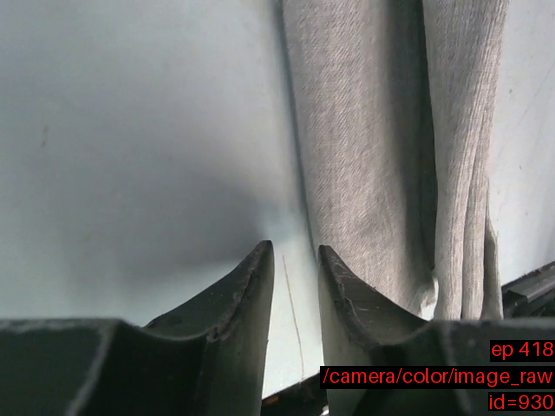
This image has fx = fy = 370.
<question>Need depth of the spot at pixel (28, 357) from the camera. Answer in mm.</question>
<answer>about 33 millimetres</answer>
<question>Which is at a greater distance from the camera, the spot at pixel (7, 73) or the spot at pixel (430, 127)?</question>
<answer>the spot at pixel (430, 127)</answer>
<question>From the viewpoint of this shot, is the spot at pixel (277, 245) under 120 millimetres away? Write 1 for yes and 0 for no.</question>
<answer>0</answer>
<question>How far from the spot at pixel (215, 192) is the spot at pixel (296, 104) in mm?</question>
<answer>about 45 millimetres</answer>
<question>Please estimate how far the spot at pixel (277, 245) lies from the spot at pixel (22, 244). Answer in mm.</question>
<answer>about 87 millimetres</answer>
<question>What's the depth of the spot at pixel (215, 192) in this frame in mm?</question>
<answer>about 131 millimetres</answer>
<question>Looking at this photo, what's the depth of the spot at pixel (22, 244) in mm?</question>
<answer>about 101 millimetres</answer>
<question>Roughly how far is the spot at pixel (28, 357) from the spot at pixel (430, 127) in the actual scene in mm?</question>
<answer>about 191 millimetres</answer>
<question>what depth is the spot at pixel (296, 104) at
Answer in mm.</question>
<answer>about 140 millimetres</answer>
